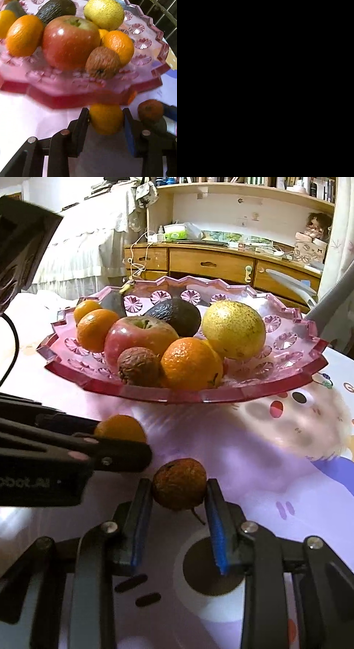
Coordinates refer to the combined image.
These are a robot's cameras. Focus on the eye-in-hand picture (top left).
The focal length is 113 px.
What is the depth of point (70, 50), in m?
0.095
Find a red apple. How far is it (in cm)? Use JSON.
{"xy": [69, 41], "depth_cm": 9.1}
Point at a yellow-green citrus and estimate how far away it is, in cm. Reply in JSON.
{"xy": [104, 13], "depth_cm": 14.3}
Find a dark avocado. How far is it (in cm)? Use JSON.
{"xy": [58, 8], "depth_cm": 13.3}
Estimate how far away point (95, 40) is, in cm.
10.5
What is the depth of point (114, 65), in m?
0.096
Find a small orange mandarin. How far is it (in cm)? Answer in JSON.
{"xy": [106, 119], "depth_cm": 9.9}
